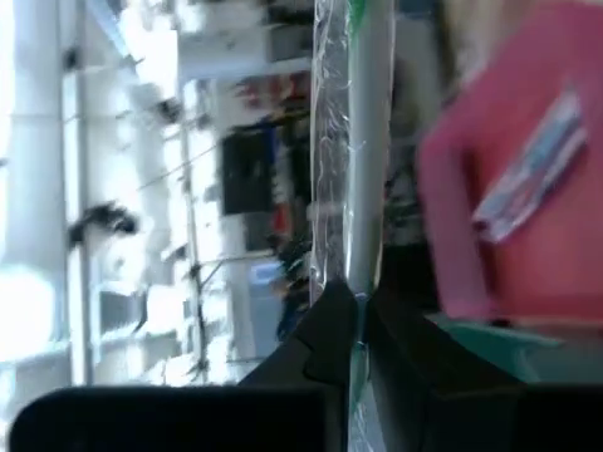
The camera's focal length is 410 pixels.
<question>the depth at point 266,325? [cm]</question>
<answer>Its depth is about 318.8 cm.</answer>
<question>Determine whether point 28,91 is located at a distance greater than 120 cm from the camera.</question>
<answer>Yes</answer>
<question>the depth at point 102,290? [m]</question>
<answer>Roughly 2.873 m.</answer>
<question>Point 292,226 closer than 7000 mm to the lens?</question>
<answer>Yes</answer>
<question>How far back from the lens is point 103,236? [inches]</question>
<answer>It's roughly 116.1 in from the lens.</answer>
